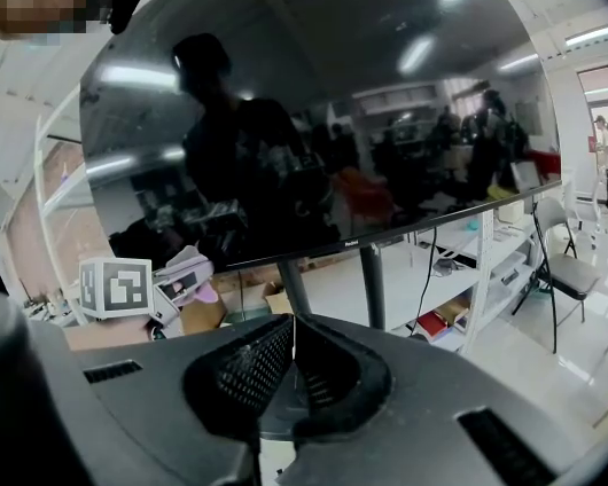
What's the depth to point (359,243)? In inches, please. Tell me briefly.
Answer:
From the viewpoint of this photo, point (359,243) is 10.6 in away.
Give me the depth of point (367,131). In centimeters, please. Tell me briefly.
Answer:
From where the picture was taken, point (367,131) is about 20.2 cm away.
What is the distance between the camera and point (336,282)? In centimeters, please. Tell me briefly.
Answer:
From the viewpoint of this photo, point (336,282) is 98.2 cm away.
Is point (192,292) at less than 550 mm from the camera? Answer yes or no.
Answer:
Yes
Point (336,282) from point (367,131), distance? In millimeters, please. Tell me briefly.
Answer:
Going straight from point (336,282) to point (367,131) covers 874 mm.
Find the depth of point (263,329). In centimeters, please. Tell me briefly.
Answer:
From the viewpoint of this photo, point (263,329) is 8.7 cm away.
